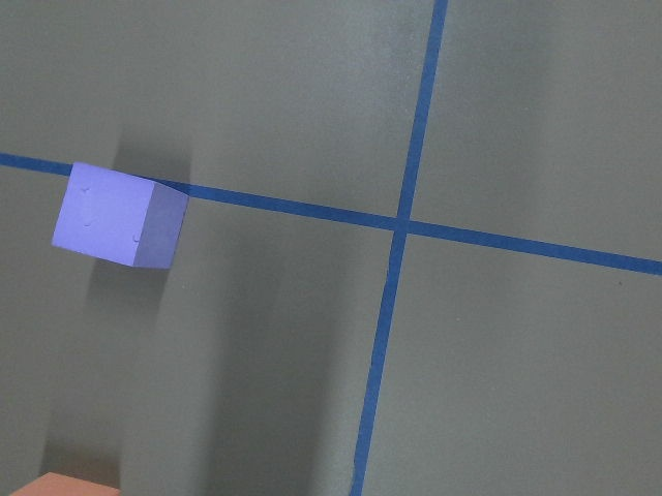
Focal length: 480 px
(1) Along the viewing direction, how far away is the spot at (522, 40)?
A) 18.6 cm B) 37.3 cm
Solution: B) 37.3 cm
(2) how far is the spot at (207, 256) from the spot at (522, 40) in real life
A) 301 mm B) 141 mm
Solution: A) 301 mm
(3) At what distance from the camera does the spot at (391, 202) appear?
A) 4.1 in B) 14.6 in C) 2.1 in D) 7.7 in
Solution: B) 14.6 in
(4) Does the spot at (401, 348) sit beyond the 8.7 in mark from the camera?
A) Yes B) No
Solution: A) Yes
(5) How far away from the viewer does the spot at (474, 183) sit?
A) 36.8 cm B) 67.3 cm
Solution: A) 36.8 cm
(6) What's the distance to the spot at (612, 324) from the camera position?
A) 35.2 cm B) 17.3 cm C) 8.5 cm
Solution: A) 35.2 cm
